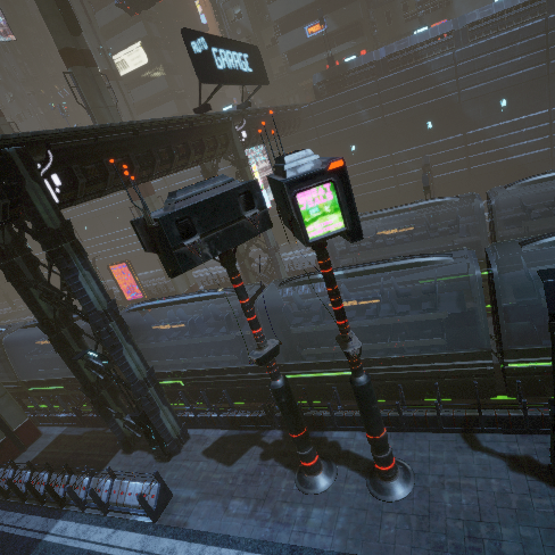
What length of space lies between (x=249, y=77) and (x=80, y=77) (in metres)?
13.2

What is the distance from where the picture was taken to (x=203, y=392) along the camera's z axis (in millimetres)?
16087

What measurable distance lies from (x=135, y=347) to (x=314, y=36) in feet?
126

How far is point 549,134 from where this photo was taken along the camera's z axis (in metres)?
27.3

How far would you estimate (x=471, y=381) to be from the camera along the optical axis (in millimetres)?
11815

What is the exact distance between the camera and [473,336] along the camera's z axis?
13047 mm

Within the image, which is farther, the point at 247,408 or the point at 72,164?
the point at 247,408

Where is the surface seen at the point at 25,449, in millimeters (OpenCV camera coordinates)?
(-12648, 8755, 19092)

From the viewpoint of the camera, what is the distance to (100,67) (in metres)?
41.4

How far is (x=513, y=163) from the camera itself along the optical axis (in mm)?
28760

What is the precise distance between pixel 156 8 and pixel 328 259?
56.1 m

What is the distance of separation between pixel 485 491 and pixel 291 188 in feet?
31.1

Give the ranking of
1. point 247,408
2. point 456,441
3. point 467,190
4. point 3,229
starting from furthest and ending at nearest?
1. point 467,190
2. point 247,408
3. point 3,229
4. point 456,441

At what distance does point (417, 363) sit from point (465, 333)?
268cm

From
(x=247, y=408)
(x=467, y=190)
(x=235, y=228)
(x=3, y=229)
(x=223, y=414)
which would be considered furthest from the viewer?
(x=467, y=190)

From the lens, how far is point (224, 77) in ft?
56.5

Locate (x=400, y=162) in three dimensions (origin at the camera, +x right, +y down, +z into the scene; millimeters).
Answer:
(11084, -10229, 32048)

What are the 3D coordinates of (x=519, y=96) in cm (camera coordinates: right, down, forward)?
(1855, -1383, 2701)

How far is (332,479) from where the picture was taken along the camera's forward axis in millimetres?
11176

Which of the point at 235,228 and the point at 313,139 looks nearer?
the point at 235,228

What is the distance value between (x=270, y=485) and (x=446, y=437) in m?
5.96

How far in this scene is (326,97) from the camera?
106 ft

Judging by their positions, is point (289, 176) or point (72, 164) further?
point (72, 164)
